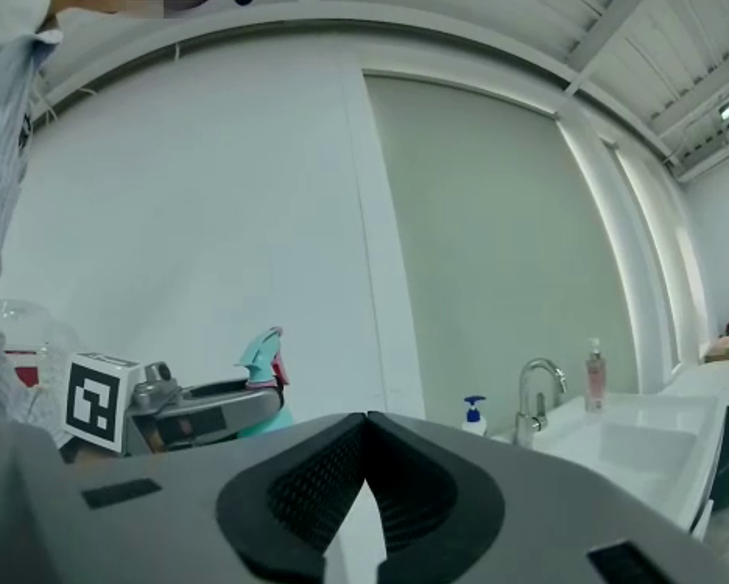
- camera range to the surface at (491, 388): 73.9 centimetres.
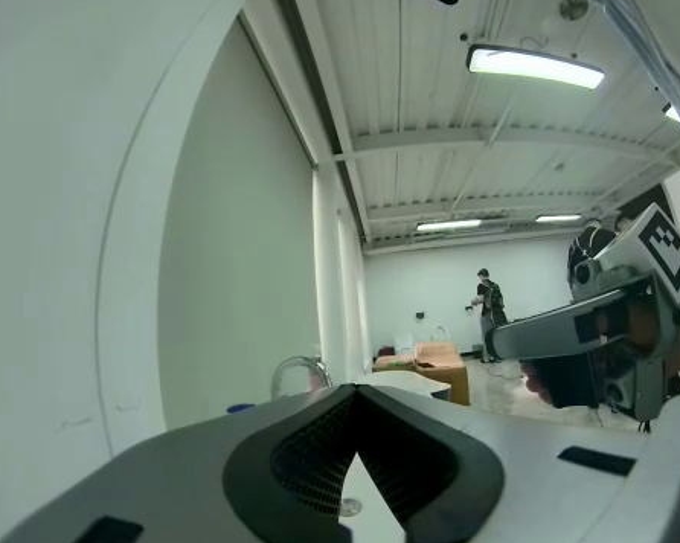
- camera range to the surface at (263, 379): 86.0 centimetres.
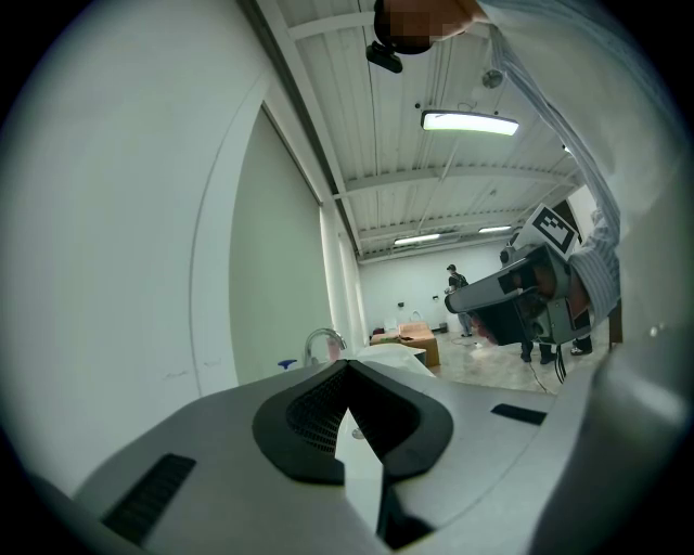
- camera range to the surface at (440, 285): 435.2 centimetres.
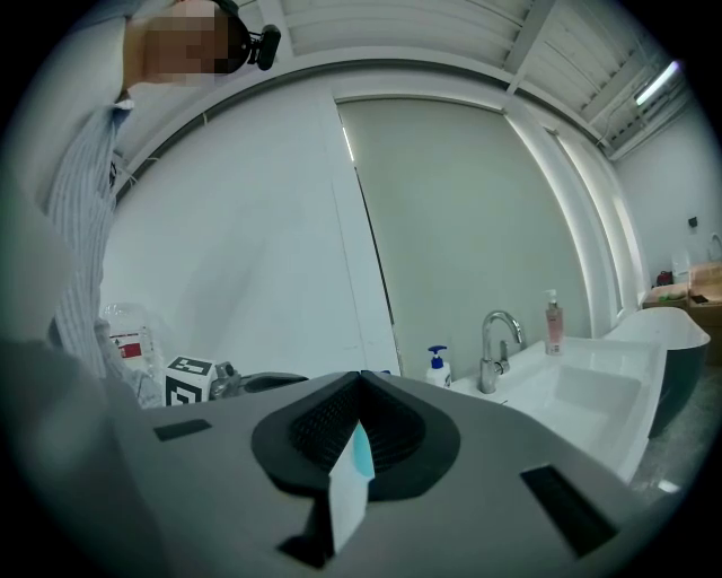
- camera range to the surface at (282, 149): 60.0 centimetres.
